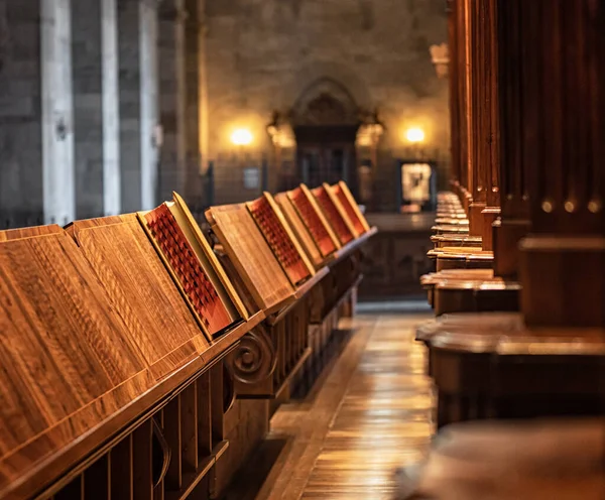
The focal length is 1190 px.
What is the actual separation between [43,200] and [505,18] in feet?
44.3

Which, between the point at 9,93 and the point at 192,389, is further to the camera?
the point at 9,93

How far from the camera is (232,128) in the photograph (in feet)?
87.8

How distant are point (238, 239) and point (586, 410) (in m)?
3.91

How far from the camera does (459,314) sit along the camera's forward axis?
9.14 feet

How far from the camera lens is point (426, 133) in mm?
26094

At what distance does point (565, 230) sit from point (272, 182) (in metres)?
24.3

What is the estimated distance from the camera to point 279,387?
260 inches

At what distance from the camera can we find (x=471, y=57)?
279 inches

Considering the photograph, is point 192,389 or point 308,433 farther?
point 308,433

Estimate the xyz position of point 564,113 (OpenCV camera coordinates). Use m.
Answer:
(0.54, -0.28, 2.45)

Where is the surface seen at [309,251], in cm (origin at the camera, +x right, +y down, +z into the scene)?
(4, 1, 817)

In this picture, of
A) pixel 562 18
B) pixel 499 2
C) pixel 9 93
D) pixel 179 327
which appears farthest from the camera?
pixel 9 93

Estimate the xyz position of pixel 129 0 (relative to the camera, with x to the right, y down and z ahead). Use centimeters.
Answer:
(-321, -463, 2214)

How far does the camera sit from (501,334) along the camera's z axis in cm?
232

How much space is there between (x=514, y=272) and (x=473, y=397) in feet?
4.28

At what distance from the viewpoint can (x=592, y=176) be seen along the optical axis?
2.42m

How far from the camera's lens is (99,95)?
1919cm

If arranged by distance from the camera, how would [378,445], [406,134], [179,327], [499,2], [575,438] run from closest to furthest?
1. [575,438]
2. [499,2]
3. [179,327]
4. [378,445]
5. [406,134]

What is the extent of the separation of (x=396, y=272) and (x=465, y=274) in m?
15.1

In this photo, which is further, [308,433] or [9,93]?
[9,93]

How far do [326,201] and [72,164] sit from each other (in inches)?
279

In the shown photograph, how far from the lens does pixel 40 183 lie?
16078mm
